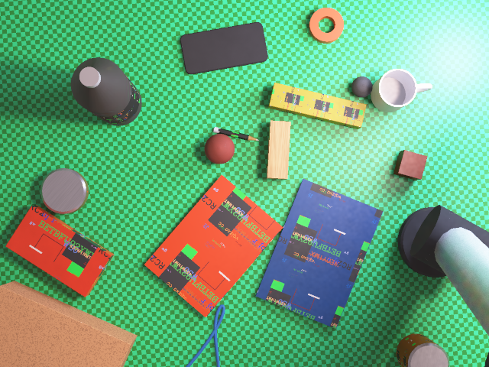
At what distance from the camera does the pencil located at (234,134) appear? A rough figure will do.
approximately 1.5 m
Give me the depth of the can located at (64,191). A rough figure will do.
approximately 1.5 m
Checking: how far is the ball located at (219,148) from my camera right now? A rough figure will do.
approximately 1.5 m
